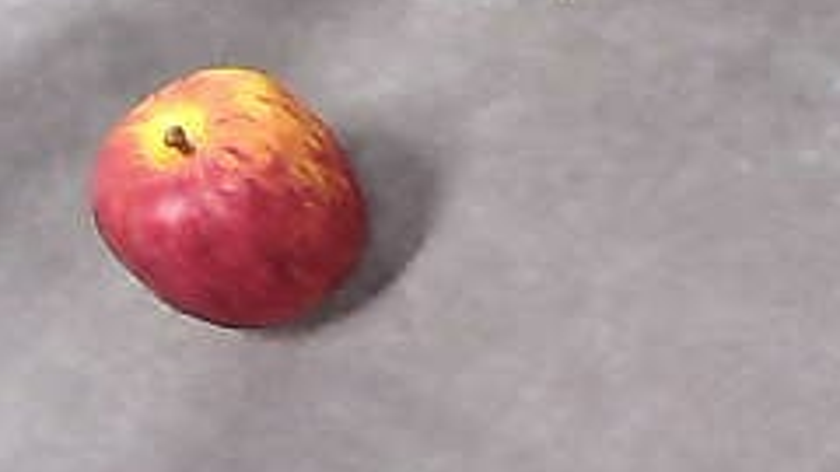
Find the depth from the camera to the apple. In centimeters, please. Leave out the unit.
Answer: 43.9
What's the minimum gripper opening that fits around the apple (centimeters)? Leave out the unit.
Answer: 7.7
